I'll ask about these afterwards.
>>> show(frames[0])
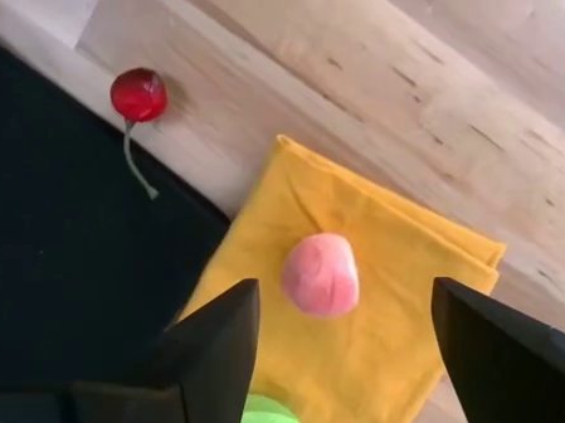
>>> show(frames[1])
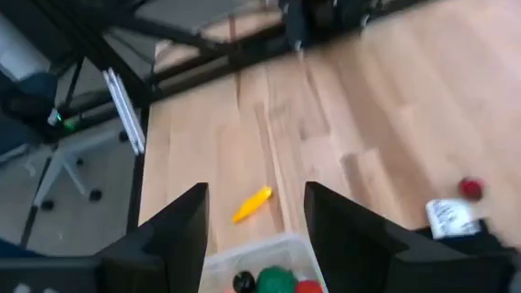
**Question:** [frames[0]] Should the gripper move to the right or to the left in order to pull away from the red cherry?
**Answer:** right

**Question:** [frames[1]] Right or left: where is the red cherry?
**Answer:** right

